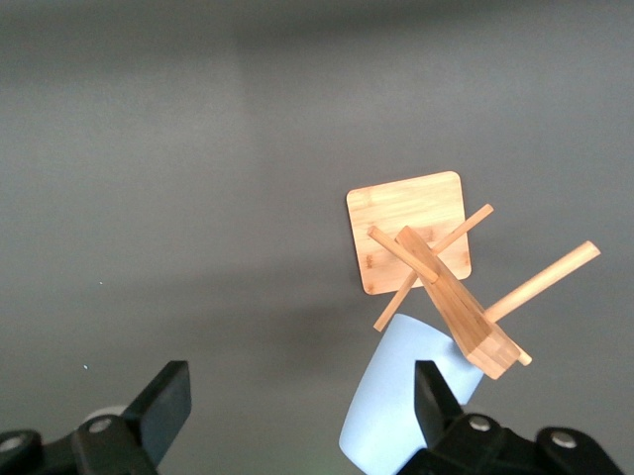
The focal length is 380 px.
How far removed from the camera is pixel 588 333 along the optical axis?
59.0 cm

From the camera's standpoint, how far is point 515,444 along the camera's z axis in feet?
0.336

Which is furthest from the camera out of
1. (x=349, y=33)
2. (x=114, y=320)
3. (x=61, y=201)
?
(x=114, y=320)

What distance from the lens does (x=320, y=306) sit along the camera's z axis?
597 millimetres

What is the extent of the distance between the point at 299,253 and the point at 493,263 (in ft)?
0.958

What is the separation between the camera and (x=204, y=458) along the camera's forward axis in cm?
66.5

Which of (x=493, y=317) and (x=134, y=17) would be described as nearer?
(x=493, y=317)

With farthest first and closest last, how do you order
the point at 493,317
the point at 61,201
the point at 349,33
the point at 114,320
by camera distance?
the point at 114,320, the point at 61,201, the point at 349,33, the point at 493,317

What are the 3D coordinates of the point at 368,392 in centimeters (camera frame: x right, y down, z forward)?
(3.5, 11.3, 28.1)

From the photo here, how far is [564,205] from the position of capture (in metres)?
0.551

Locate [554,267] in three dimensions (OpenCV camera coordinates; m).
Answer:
(0.144, 0.018, 0.234)

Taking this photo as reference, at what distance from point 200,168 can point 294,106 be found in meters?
0.164

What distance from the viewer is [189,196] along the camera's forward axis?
57.0 centimetres

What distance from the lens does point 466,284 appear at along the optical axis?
0.583 meters

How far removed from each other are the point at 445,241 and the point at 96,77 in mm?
526

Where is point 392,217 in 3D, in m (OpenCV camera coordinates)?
(0.105, -0.032, 0.554)

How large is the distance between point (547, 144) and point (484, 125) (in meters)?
0.093

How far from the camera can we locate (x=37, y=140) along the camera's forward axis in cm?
56.2

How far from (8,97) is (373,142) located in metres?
0.532

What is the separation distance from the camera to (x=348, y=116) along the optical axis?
1.764 feet

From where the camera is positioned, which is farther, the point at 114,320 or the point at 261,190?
the point at 114,320

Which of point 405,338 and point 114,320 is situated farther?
point 114,320

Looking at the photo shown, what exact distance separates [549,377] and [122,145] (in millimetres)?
750
